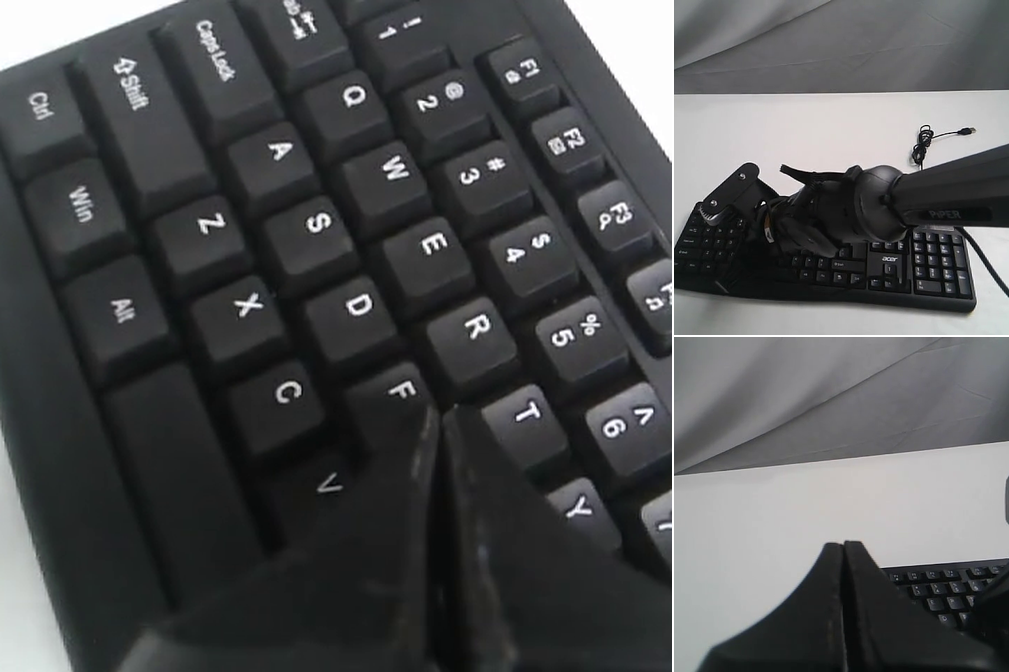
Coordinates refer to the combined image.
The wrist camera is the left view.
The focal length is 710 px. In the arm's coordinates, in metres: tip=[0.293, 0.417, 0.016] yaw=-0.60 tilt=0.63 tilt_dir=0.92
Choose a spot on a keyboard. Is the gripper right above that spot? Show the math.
Keyboard: at (317, 225)
Where the gripper would land: (436, 498)
Gap right in the image ≈ -0.024 m
Gap up in the image ≈ 0.051 m
Image right, in the arm's axes = (cos(yaw), sin(yaw)) = (cos(-0.60), sin(-0.60)) = (0.825, -0.565)
Image up, in the arm's axes = (-sin(yaw), cos(yaw)) = (0.565, 0.825)
Move = gap right × image right + gap up × image up = -0.024 × (0.825, -0.565) + 0.051 × (0.565, 0.825) = (0.009, 0.056) m
Target = tip + move = (0.293, 0.417) + (0.009, 0.056) = (0.302, 0.473) m
Distance to move = √(0.009² + 0.056²) = 0.057 m
Lined up (within 0.02 m)? 0.057 ≥ 0.02, so no
